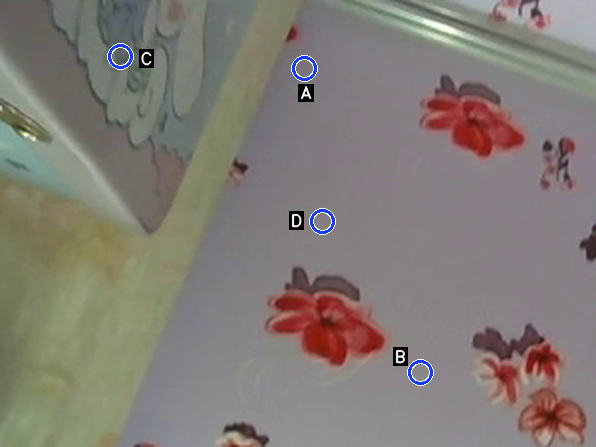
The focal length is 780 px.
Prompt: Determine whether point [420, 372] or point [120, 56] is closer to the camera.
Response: point [120, 56]

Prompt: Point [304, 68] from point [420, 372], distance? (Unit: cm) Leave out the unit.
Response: 34.9

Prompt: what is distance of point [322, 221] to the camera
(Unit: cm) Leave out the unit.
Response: 80.1

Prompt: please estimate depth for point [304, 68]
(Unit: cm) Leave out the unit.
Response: 85.7

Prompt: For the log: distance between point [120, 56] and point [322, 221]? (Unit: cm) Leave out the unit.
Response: 66.3

